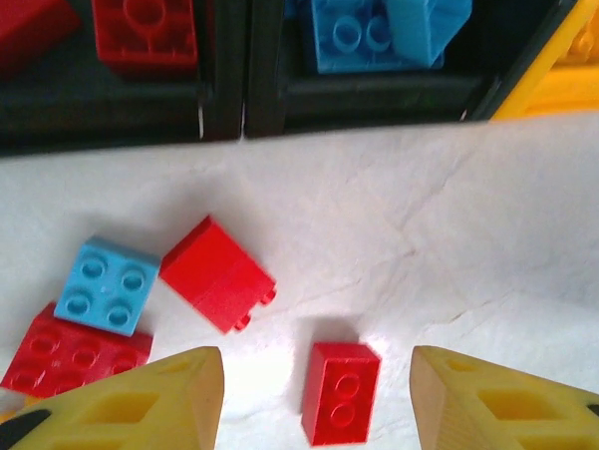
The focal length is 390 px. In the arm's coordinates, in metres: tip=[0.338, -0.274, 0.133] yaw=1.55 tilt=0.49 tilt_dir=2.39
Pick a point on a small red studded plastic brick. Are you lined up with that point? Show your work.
Small red studded plastic brick: pixel (339, 392)
Going straight down, the gripper lands at: (252, 285)
Offset right in the picture ~ 0.044 m
Offset up in the picture ~ -0.063 m
Picture right, in the arm's axes = (cos(yaw), sin(yaw)) = (cos(1.55), sin(1.55)) = (0.021, 1.000)
Picture up, in the arm's axes = (-sin(yaw), cos(yaw)) = (-1.000, 0.021)
Move = offset right * picture right + offset up * picture up = 0.044 * (0.021, 1.000) + (-0.063) * (-1.000, 0.021) = (0.064, 0.043) m
Goal = tip + move = (0.338, -0.274) + (0.064, 0.043) = (0.402, -0.231) m
Distance to move = sqrt(0.064**2 + 0.043**2) = 0.077 m
Lined up (within 0.02 m)? 0.077 >= 0.02, so no
